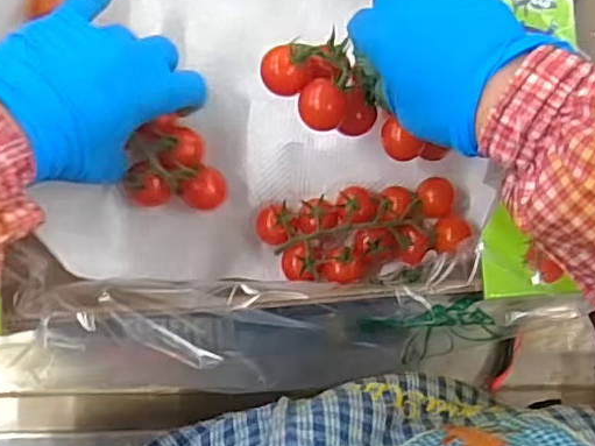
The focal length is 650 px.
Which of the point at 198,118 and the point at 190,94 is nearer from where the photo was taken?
the point at 190,94

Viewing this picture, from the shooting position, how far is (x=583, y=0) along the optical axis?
1.106 feet

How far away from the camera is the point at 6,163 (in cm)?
30.2

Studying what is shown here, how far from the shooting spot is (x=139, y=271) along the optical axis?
0.415m

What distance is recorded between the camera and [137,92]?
0.353 m

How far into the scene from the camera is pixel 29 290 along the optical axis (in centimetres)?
34.9

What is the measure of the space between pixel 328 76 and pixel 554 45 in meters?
0.125

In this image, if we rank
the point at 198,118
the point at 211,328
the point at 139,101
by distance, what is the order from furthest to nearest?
the point at 198,118 > the point at 211,328 > the point at 139,101

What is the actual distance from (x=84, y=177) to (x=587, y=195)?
24.9 cm

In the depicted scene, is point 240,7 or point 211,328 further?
point 240,7

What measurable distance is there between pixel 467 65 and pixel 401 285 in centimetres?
13.0

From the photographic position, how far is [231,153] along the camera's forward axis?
42.5cm

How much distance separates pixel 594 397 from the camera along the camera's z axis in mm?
541

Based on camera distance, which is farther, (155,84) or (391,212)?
(391,212)

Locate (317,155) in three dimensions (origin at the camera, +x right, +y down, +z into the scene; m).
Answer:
(0.014, -0.043, 0.421)

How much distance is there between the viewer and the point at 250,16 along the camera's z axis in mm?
439

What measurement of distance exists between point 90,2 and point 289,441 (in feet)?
0.868

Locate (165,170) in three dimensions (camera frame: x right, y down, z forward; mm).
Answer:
(-74, -30, 395)

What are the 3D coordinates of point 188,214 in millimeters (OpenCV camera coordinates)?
(-66, -4, 422)

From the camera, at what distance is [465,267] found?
33.2 centimetres

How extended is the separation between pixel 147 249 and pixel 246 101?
0.111m

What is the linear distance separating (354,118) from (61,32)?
6.07 inches

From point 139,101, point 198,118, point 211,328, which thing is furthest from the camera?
point 198,118
